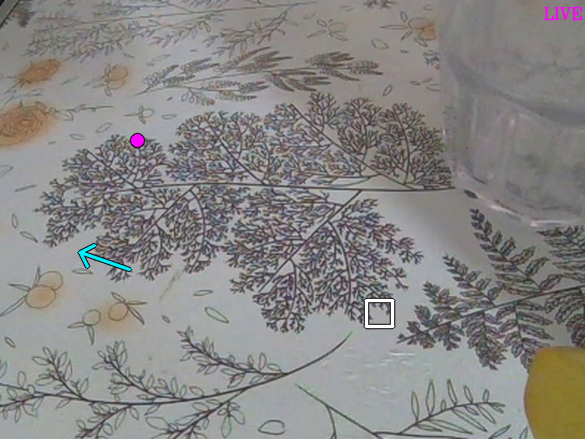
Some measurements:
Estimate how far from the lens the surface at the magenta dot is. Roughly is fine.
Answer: 235 millimeters
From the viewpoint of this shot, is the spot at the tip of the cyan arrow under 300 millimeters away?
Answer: yes
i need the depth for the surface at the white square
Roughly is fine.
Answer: 178 millimeters
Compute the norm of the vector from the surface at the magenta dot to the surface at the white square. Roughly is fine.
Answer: 123 millimeters
